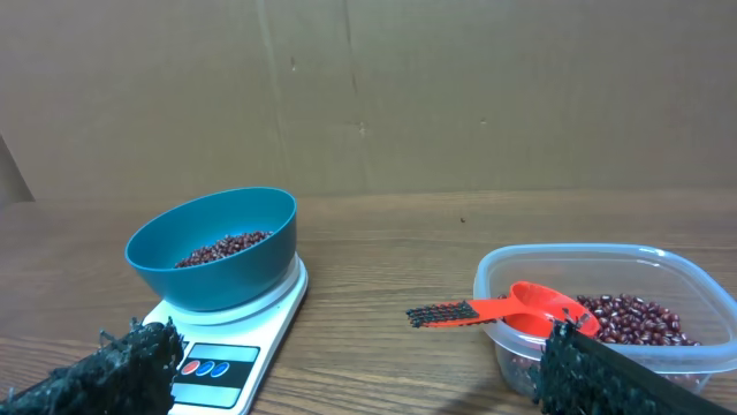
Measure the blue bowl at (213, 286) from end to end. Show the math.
True span ~ 13.8 cm
Edges: (140, 275), (295, 228)
Apparent span = sqrt((295 - 140)**2 + (275 - 228)**2) = 162 px
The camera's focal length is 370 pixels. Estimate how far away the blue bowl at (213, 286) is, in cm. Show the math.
Depth = focal length * true span / apparent span = 370 * 13.8 / 162 = 31.5 cm
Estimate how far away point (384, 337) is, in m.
0.346
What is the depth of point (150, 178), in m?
0.762
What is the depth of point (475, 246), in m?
0.463
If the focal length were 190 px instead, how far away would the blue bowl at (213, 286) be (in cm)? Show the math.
Depth = focal length * true span / apparent span = 190 * 13.8 / 162 = 16.2 cm
